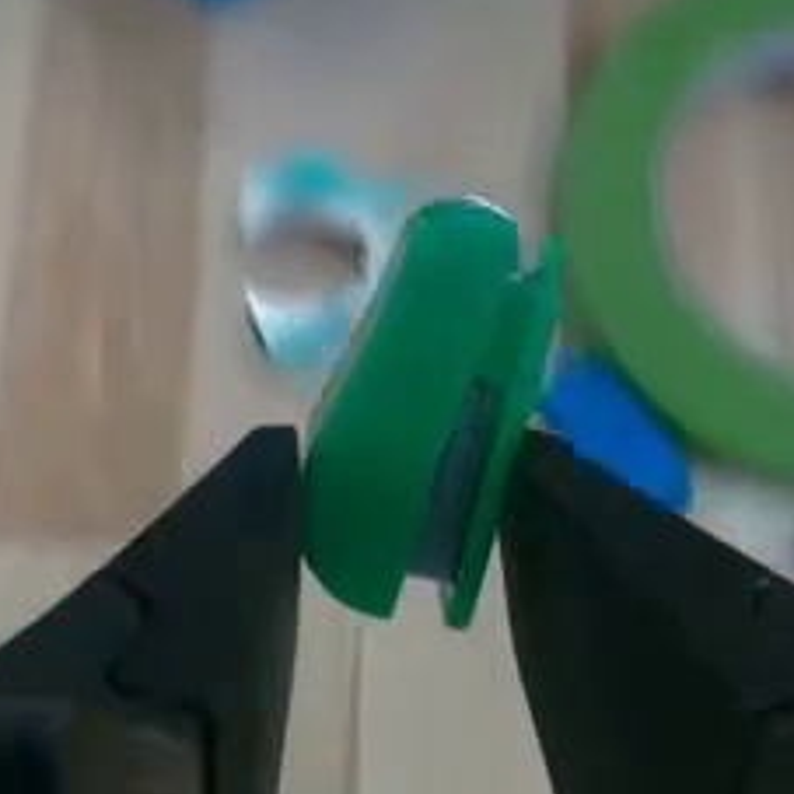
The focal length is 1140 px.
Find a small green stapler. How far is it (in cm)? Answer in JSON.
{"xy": [421, 390], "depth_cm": 10.3}
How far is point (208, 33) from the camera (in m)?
0.29
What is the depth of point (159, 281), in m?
0.27
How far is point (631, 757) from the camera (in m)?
0.07
